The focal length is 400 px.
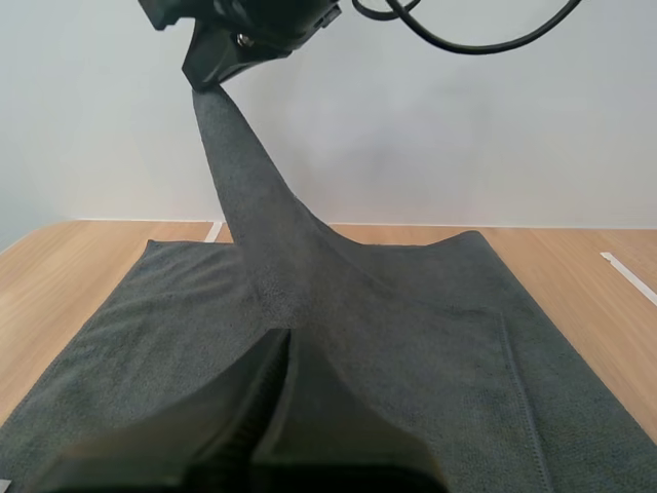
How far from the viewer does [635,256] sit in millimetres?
437

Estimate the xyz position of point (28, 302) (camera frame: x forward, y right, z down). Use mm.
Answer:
(354, -275, 53)

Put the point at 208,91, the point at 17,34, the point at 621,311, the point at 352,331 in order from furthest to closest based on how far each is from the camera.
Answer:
1. the point at 17,34
2. the point at 621,311
3. the point at 352,331
4. the point at 208,91

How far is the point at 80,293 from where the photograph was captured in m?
0.37

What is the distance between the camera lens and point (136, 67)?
15.95 inches

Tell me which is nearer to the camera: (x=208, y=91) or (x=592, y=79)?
(x=208, y=91)

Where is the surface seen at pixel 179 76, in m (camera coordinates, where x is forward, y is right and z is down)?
(0.410, -0.161, -0.173)

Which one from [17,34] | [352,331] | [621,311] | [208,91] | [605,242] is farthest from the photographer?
[605,242]

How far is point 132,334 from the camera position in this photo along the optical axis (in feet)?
1.04

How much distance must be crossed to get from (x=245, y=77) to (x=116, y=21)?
0.429 feet

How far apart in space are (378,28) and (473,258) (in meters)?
0.25

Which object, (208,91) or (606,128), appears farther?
(606,128)

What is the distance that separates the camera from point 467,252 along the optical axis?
42.5 cm

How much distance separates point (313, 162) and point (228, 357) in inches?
9.64

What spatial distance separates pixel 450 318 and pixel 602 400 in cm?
11.7

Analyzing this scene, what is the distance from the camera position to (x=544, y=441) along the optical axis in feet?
0.79

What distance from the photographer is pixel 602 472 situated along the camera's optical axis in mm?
226

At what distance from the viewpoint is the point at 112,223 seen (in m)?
0.49

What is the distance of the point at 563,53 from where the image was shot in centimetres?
39.4

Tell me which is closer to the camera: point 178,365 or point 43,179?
point 178,365

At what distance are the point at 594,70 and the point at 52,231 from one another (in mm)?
624

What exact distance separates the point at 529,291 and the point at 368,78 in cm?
26.6

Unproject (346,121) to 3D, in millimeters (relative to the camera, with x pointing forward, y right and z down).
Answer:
(432, 12, -132)
